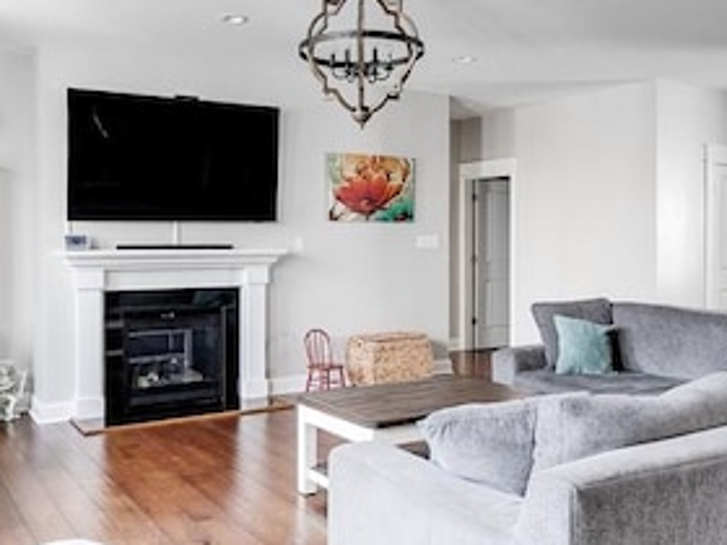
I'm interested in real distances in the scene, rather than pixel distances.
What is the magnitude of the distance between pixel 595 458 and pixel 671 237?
522cm

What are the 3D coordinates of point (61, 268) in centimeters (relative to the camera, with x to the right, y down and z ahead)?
(-202, -3, 541)

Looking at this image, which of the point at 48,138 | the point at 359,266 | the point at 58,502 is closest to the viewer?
the point at 58,502

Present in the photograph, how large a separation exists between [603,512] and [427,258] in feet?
17.1

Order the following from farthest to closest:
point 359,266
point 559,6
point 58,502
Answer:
point 359,266
point 559,6
point 58,502

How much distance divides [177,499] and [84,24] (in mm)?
2891

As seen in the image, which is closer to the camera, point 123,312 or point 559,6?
point 559,6

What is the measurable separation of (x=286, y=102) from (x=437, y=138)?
150 centimetres

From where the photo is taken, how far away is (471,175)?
847cm

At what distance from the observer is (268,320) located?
6.22 meters

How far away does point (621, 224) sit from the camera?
6884mm

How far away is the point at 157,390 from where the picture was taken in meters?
5.65

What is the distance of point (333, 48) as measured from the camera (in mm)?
5190

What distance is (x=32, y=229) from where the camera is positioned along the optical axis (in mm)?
5620

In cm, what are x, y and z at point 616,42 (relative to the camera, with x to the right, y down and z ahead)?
(171, -155, 540)

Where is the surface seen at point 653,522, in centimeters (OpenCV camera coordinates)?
(69, 59, 192)

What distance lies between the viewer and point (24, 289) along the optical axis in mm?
5704

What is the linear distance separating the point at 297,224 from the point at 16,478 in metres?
2.87

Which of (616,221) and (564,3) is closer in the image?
(564,3)

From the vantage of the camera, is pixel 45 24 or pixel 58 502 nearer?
pixel 58 502

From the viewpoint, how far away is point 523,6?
454 centimetres

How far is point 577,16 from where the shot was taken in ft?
15.6

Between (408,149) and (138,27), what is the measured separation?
2.66 meters
